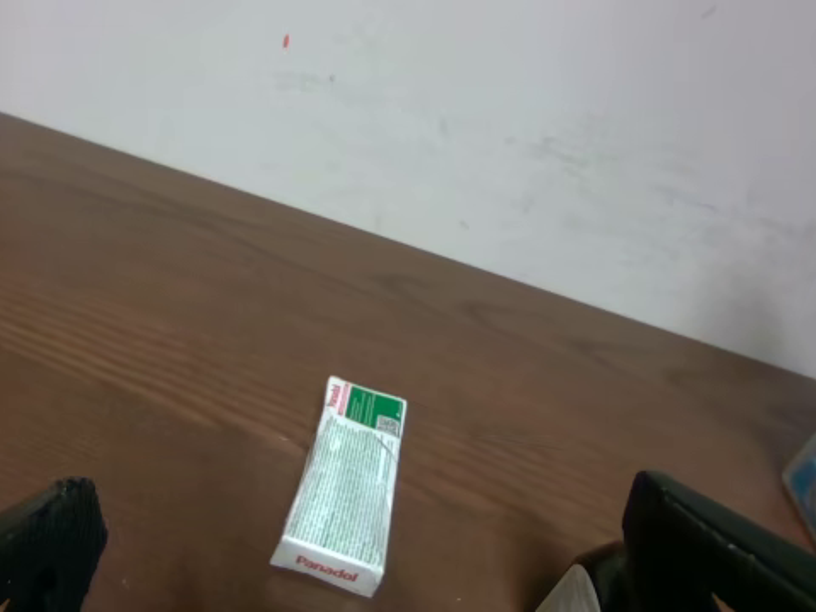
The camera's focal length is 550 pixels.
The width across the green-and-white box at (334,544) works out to 45 millimeters.
